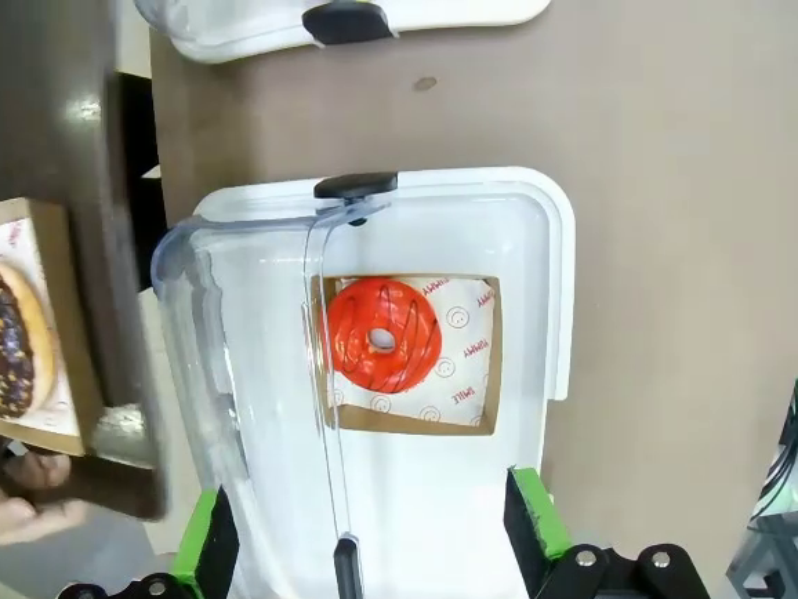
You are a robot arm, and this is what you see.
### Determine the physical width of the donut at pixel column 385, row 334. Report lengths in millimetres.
85

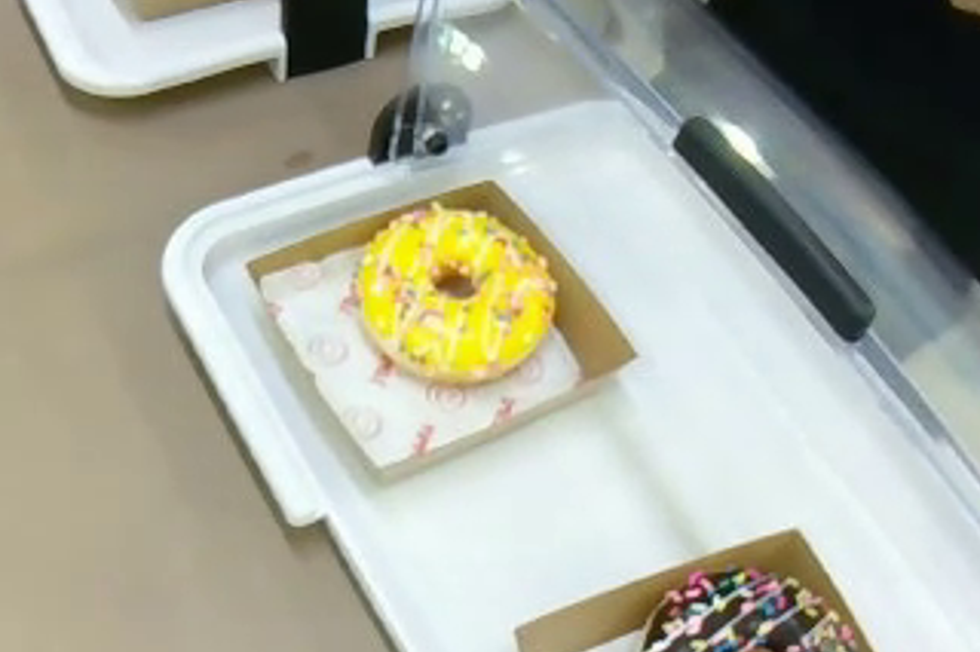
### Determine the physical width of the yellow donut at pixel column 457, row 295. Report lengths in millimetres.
94

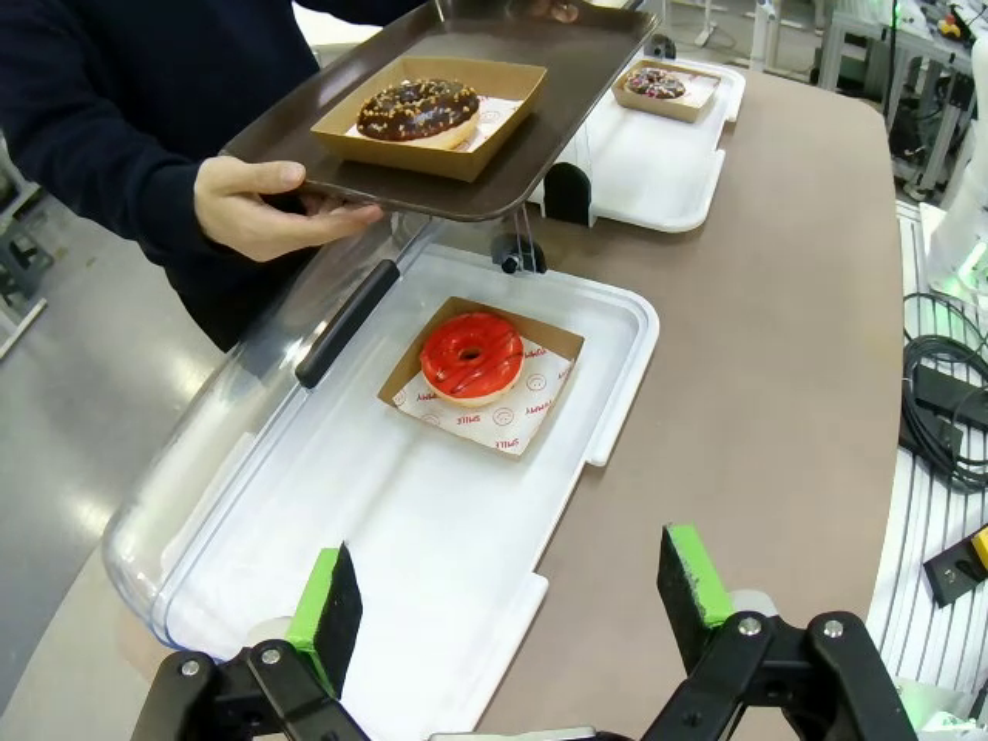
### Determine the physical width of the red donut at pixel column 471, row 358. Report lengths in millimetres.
89

